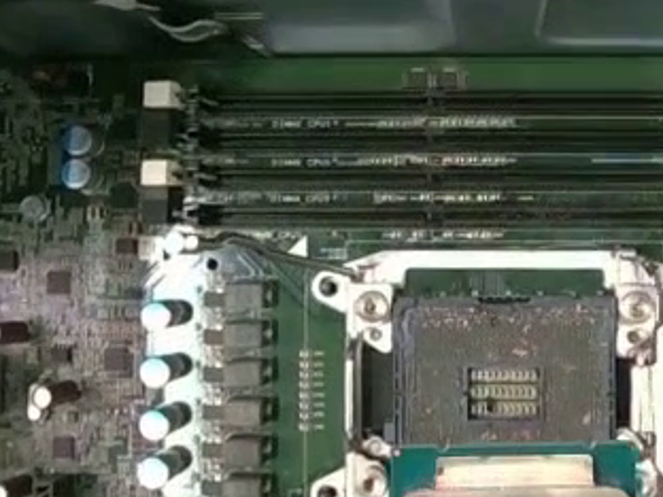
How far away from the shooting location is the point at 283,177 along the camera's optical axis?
23.3cm

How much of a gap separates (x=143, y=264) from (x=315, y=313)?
49 millimetres

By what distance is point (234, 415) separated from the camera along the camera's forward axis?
0.229 m

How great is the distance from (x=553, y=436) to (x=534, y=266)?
4.5cm

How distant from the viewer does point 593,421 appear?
21.5 centimetres

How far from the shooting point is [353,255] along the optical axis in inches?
9.05

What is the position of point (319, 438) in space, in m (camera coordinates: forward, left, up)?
(0.231, 0.002, -0.051)

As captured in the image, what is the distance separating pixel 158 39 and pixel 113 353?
0.279 feet

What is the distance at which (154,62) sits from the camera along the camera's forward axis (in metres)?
0.241

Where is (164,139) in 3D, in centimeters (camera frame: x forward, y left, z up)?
(22.4, 4.2, 2.8)

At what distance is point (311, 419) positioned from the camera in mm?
232

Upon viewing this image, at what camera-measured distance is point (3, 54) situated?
0.763 feet

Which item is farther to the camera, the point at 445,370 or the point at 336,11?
the point at 445,370

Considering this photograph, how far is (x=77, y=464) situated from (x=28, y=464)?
1.3cm

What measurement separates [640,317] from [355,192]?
82 mm

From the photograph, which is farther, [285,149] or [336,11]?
[285,149]

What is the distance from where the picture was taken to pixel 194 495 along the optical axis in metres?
0.237

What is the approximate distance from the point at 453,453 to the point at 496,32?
0.355 feet

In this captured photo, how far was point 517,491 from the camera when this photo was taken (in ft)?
0.496

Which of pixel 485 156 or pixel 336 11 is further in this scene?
pixel 485 156

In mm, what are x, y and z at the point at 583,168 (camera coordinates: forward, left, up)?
(218, -67, 21)
